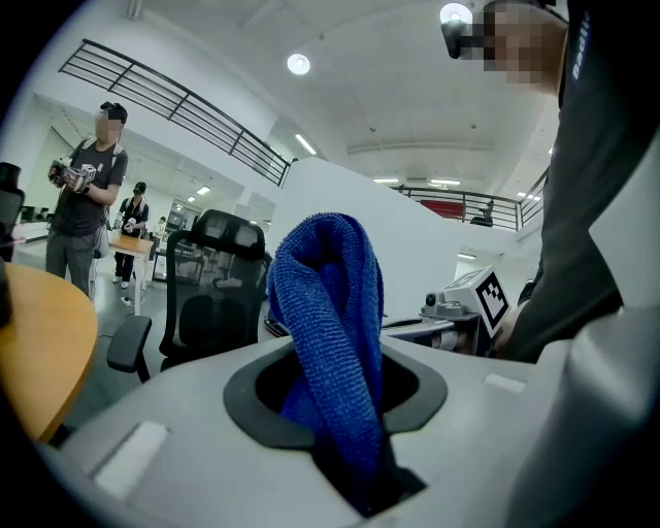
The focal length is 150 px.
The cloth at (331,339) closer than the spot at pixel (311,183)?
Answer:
Yes.
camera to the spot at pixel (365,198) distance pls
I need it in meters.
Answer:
2.487 m.
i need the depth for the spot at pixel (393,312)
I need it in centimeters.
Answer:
198.8 cm.
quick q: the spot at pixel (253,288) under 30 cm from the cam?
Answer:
No.
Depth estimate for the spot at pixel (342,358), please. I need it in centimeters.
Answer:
6.2 cm.
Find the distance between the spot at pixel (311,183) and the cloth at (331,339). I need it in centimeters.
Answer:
359.1 cm.
